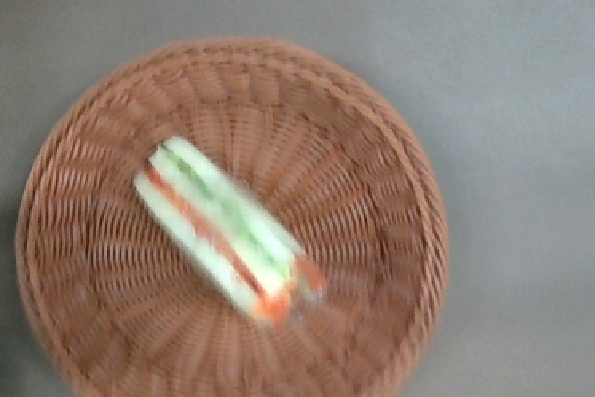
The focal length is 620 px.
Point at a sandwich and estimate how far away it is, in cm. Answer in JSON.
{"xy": [225, 231], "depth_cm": 37.0}
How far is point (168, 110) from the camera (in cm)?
43.8
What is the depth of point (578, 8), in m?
0.43
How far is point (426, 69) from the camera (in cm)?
44.3
